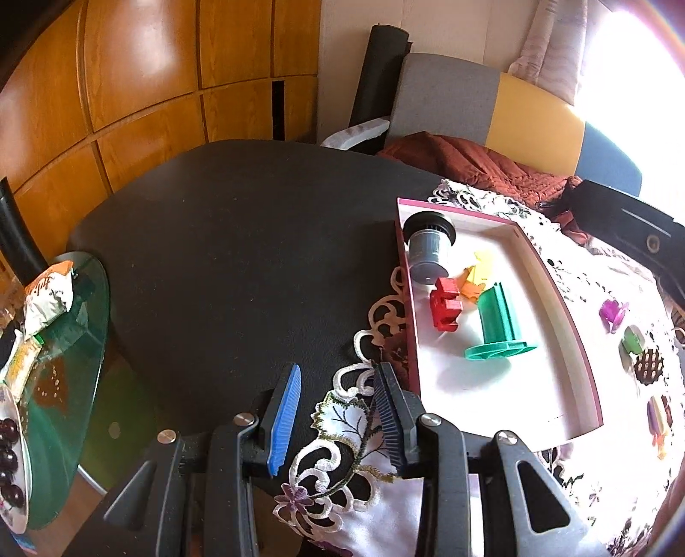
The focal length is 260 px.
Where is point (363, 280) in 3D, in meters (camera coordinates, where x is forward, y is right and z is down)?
(0.262, 0.026, -0.018)

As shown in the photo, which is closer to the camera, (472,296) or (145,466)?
(145,466)

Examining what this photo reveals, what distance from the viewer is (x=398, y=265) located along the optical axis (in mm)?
280

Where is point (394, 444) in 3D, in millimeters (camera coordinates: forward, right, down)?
(74, 19, 46)

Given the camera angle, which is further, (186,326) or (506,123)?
(506,123)

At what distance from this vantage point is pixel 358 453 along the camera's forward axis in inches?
6.08

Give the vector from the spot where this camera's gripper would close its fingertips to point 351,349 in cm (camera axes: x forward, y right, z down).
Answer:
(8.0, 1.2, 0.6)

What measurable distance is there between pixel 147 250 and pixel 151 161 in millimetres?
529

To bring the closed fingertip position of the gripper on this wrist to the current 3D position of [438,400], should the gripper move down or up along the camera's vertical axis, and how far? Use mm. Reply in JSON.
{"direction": "down", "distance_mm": 42}

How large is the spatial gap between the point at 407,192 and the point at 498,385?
0.33 m

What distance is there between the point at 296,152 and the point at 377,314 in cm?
45.1

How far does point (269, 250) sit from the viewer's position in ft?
0.95

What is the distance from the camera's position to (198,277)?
26.0 centimetres

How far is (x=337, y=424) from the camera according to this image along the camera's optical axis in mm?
167

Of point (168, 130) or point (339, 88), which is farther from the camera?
point (339, 88)

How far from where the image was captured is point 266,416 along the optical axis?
7.9cm

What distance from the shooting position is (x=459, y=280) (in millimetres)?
257

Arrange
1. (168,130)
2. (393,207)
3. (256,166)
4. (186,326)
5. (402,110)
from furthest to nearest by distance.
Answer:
(402,110) → (168,130) → (256,166) → (393,207) → (186,326)

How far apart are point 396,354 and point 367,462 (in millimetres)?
89

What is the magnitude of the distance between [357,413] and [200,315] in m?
0.17

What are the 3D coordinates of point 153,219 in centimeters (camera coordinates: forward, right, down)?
(34.1, -30.0, -13.2)

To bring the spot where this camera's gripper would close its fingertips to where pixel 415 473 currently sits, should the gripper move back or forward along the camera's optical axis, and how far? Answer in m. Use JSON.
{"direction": "back", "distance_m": 0.066}

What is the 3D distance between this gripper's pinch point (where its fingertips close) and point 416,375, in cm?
6.7

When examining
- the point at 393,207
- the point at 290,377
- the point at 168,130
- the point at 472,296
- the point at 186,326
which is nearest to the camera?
the point at 290,377

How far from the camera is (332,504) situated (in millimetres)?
137

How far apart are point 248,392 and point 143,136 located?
786 mm

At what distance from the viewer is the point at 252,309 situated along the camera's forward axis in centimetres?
23.4
